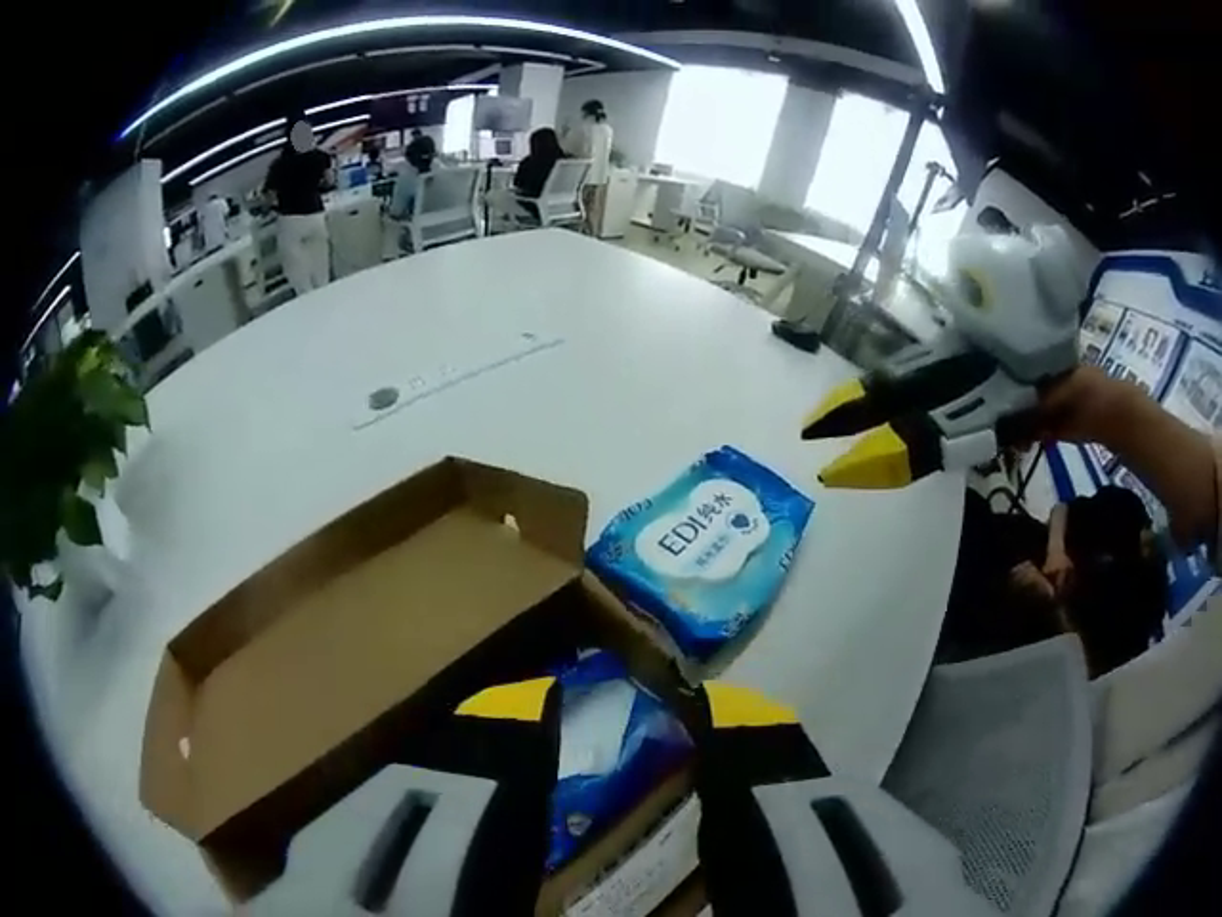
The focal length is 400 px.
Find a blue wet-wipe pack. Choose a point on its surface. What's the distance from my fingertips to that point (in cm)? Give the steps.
Where the fingertips would meet: at (622, 653), depth ≈ 12.4 cm
Blue wet-wipe pack: at (697, 554), depth ≈ 27.0 cm
Forward = object depth - fingertip depth = 27.0 - 12.4 = 14.6 cm
Right of the fingertips ≈ 4.9 cm
Down from the fingertips ≈ -1.2 cm
Total distance = sqrt(forward^2 + right^2 + down^2) = sqrt(14.6^2 + 4.9^2 + (-1.2)^2) = 15.4 cm
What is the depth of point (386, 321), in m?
0.500
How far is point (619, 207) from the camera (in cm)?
313.6
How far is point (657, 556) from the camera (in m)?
0.269
